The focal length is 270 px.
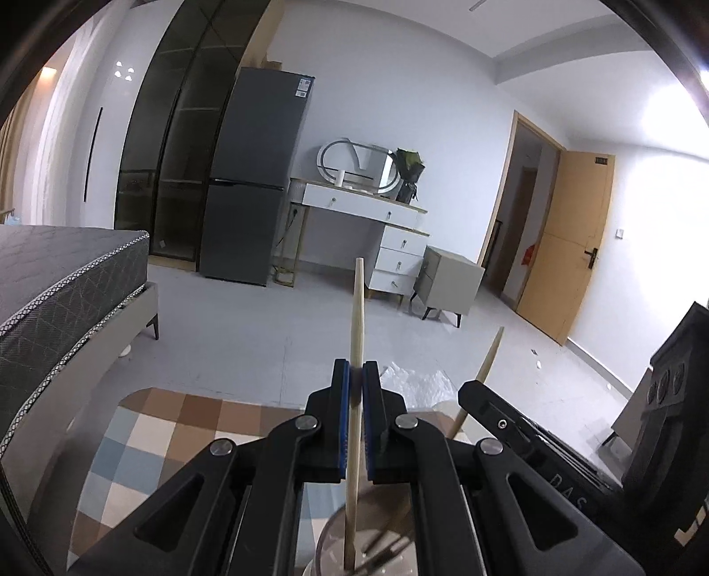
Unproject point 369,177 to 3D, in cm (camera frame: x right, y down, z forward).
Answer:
(12.2, -96.9, 196.7)

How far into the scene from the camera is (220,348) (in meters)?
1.040

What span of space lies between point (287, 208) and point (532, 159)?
148.99 inches

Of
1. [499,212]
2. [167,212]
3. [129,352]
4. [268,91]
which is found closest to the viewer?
[129,352]

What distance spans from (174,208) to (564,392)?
2.856m

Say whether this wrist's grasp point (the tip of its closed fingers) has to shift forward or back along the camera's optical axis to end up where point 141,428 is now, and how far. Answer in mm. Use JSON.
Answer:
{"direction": "forward", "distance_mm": 139}

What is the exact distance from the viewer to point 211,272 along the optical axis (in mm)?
1599

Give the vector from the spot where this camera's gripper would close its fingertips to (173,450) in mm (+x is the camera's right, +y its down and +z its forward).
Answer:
(-240, 163, 135)

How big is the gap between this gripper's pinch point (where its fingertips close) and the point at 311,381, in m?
0.950

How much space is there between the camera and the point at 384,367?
1.222m

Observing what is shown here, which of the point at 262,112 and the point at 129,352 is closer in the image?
the point at 129,352

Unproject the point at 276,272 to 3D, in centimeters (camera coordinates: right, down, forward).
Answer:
(-57.2, -21.7, 196.9)

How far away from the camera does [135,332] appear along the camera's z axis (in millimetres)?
716

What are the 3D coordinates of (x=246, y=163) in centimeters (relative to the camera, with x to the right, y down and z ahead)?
(-62.6, -80.6, 135.6)

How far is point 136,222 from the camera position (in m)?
1.425

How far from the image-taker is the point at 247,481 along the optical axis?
0.201ft

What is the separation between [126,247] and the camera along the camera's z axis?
0.622 metres

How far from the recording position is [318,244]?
2.204 m

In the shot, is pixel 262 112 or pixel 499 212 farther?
pixel 499 212

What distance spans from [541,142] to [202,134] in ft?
12.183

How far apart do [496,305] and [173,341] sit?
9.869 feet

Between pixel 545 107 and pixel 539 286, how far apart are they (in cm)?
206.1

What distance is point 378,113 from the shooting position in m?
1.767

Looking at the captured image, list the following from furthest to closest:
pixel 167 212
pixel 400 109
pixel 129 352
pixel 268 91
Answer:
pixel 400 109 > pixel 167 212 > pixel 268 91 > pixel 129 352

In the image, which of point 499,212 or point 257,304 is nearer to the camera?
point 257,304

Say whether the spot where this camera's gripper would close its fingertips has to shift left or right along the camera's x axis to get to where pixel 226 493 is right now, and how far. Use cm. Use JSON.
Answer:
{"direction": "left", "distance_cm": 3.2}

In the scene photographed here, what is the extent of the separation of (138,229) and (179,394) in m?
1.790
